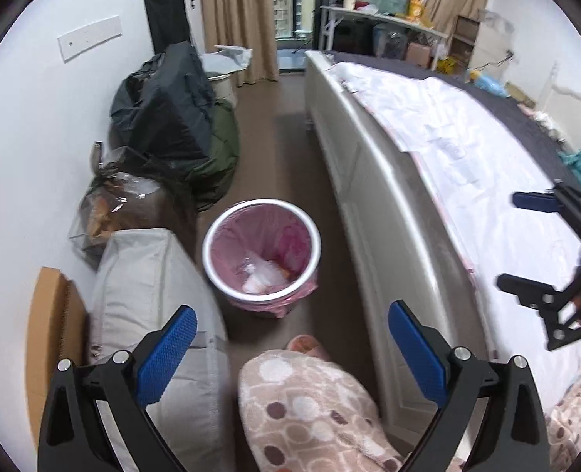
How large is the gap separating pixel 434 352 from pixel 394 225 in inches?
15.21

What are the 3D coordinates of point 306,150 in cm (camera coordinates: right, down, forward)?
(8.3, -43.8, 116.0)

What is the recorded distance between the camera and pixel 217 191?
91.3 centimetres

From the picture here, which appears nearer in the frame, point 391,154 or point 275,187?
point 391,154

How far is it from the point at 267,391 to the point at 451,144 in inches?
22.76

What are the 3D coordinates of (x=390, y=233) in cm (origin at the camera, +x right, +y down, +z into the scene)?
(19.8, -0.5, 44.4)

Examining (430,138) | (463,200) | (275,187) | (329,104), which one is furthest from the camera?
(275,187)

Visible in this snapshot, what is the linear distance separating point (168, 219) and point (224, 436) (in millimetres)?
557

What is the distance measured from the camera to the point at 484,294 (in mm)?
209

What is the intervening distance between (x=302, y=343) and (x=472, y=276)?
0.523 meters

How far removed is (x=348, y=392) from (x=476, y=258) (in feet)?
0.763

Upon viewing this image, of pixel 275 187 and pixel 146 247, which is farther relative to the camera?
pixel 275 187

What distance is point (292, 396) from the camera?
185mm

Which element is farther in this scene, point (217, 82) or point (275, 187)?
point (217, 82)

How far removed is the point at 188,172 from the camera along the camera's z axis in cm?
74.8

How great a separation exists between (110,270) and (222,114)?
0.783 m

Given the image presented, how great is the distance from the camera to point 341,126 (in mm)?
683

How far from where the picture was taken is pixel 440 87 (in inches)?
26.98

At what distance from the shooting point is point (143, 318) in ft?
1.019

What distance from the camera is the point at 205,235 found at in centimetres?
87.4

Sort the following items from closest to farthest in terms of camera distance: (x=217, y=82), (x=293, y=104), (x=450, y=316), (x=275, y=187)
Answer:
1. (x=450, y=316)
2. (x=275, y=187)
3. (x=217, y=82)
4. (x=293, y=104)

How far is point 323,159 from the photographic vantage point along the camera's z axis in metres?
1.118

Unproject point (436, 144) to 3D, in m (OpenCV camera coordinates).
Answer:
(0.326, -0.209, 0.430)
